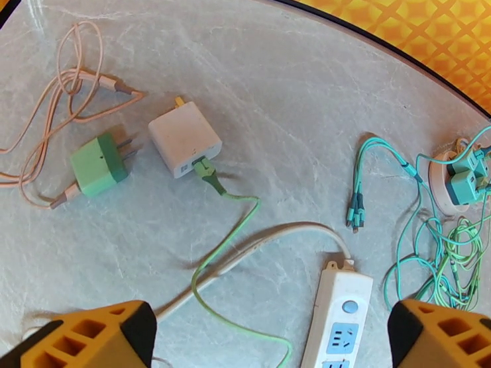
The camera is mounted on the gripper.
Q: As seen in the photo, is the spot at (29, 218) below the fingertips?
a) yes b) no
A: b
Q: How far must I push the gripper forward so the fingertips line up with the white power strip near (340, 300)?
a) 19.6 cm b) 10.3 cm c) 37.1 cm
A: b
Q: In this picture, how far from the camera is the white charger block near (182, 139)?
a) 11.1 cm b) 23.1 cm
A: b
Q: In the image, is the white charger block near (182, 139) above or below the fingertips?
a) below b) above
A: b
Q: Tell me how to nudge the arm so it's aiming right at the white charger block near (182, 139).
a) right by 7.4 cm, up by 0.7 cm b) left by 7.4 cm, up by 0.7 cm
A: b
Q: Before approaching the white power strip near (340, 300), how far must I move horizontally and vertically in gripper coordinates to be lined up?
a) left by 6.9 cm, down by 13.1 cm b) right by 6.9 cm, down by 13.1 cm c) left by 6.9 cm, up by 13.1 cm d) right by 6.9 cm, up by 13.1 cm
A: b
